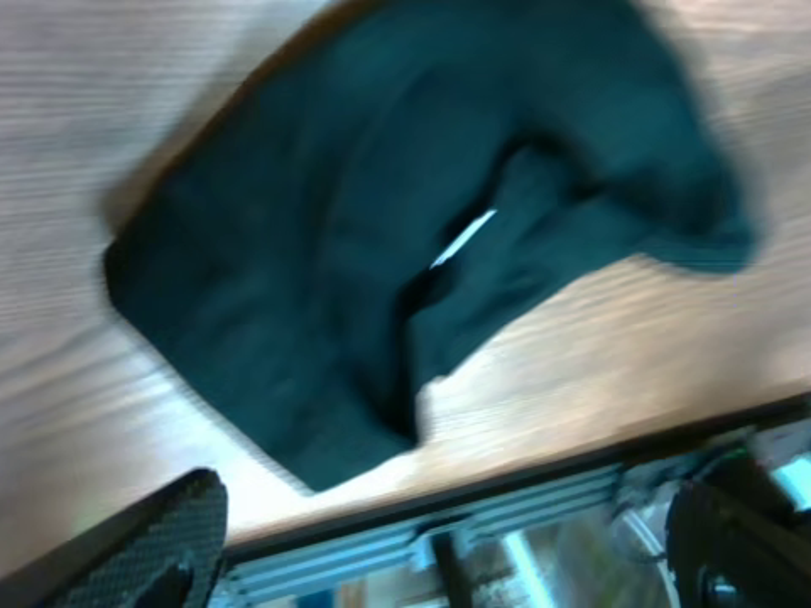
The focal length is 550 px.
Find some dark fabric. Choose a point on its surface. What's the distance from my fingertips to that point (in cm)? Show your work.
Where the fingertips would meet: pixel (446, 499), depth: about 9.5 cm
Dark fabric: pixel (470, 107), depth: about 23.3 cm
Ahead = object depth - fingertip depth = 23.3 - 9.5 = 13.8 cm
Right of the fingertips: about 0.9 cm
Down from the fingertips: about -11.8 cm
Total distance = sqrt(ahead^2 + right^2 + down^2) = sqrt(13.8^2 + 0.9^2 + (-11.8)^2) = 18.2 cm
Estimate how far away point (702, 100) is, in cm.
28.0
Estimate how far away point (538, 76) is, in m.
0.236
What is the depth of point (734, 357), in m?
0.430
